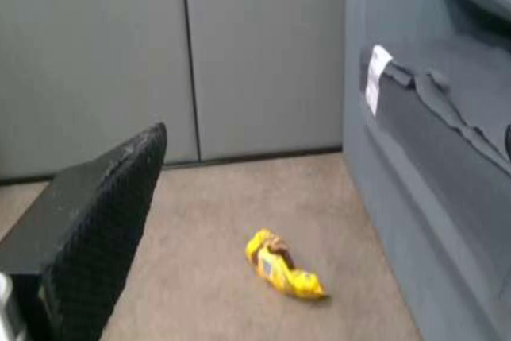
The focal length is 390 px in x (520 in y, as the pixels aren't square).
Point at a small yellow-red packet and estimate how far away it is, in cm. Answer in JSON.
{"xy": [267, 253], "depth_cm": 77.4}
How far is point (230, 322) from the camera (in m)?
0.68
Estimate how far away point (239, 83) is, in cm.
108.9
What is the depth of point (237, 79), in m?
1.08
